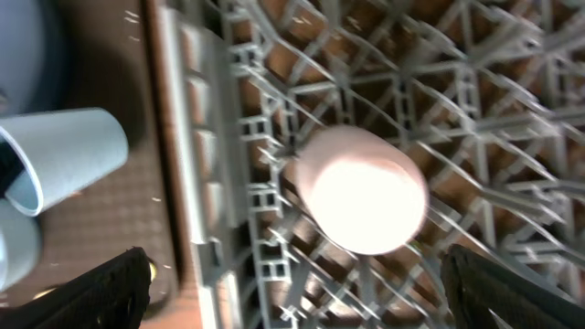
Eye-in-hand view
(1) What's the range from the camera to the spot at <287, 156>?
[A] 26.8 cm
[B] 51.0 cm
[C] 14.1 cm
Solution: A
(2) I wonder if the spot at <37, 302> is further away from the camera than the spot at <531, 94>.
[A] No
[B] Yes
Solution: A
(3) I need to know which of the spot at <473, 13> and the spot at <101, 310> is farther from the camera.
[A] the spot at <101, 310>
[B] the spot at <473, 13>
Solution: B
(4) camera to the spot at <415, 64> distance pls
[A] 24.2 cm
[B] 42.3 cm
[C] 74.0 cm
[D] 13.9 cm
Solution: A
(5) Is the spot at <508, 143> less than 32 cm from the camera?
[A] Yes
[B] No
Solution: A
